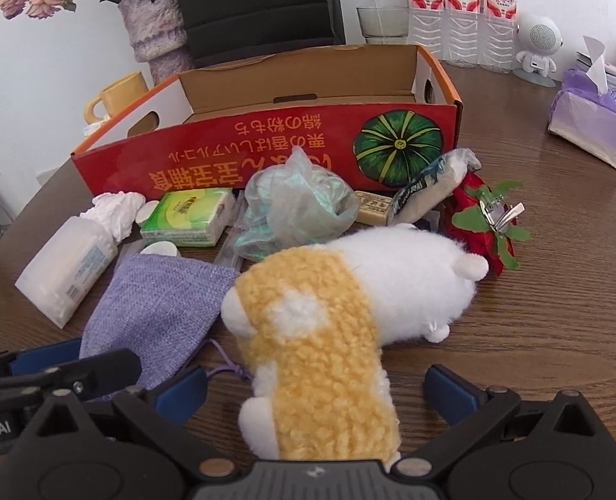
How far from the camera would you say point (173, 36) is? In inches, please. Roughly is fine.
Roughly 20 in.
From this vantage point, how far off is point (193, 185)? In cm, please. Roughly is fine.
Roughly 26 cm.
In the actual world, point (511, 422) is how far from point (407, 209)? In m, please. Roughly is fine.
Roughly 0.14 m.
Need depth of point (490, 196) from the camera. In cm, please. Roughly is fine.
Roughly 18 cm.
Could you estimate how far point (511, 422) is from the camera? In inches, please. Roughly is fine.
Roughly 3 in.
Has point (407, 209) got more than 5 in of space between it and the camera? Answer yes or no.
Yes.
